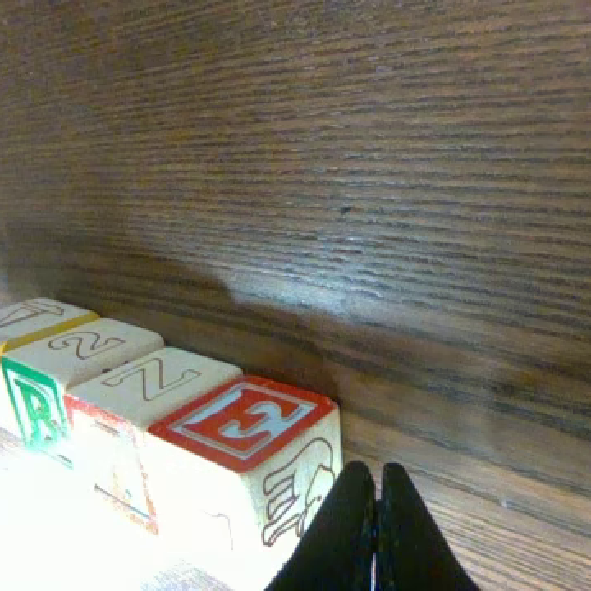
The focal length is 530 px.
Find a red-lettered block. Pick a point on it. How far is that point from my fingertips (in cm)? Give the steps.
Where the fingertips would meet: pixel (370, 489), depth ≈ 9.5 cm
Red-lettered block: pixel (242, 452), depth ≈ 10.1 cm
Ahead = object depth − fingertip depth = 10.1 − 9.5 = 0.6 cm
Right of the fingertips ≈ -2.4 cm
Down from the fingertips ≈ -0.5 cm
Straight-line distance = √(ahead² + right² + down²) = √(0.6² + (-2.4)² + (-0.5)²) = 2.5 cm
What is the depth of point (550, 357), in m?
0.089
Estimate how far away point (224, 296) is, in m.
0.129
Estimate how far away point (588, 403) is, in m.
0.087
